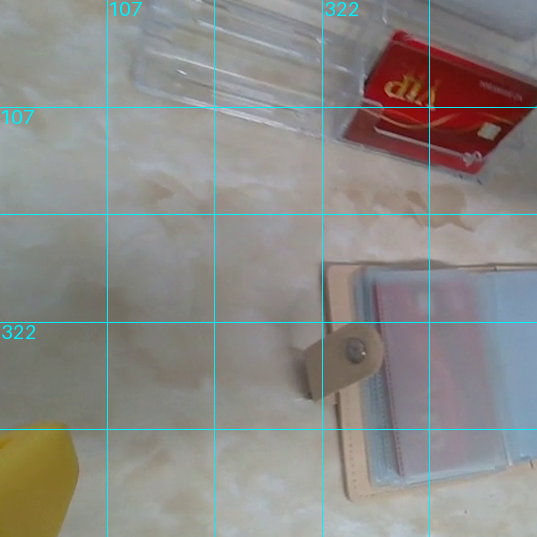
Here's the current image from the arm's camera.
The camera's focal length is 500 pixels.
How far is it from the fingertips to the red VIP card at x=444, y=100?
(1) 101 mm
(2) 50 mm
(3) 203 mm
3
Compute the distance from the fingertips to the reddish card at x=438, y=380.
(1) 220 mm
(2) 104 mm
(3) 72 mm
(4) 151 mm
4
